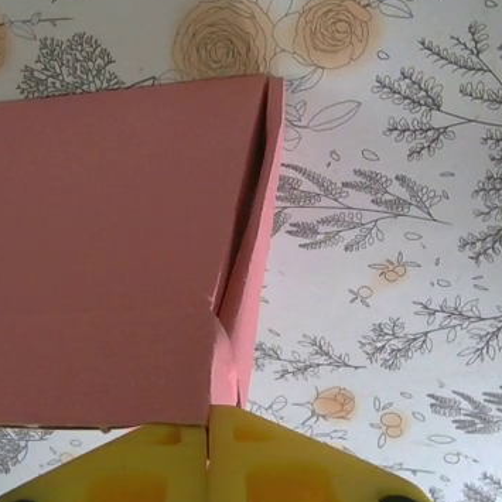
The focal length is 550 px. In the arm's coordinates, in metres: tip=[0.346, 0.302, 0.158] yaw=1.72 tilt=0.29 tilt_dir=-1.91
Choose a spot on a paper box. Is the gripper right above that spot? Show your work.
Paper box: pixel (47, 262)
Spot straight below the gripper: (292, 212)
Offset right in the image ≈ -0.045 m
Offset up in the image ≈ 0.017 m (as if seen from straight overhead; perspective puts the point's pixel below the landing spot)
Image right, in the arm's axes = (cos(yaw), sin(yaw)) = (cos(1.72), sin(1.72)) = (-0.149, 0.989)
Image up, in the arm's axes = (-sin(yaw), cos(yaw)) = (-0.989, -0.149)
Move = offset right · image right + offset up · image up = -0.045 · (-0.149, 0.989) + 0.017 · (-0.989, -0.149) = (-0.010, -0.047) m
Target = tip + move = (0.346, 0.302) + (-0.010, -0.047) = (0.336, 0.255) m
Length of the move = √((-0.010)² + (-0.047)²) = 0.048 m
Lined up (within 0.02 m)? 0.048 ≥ 0.02, so no
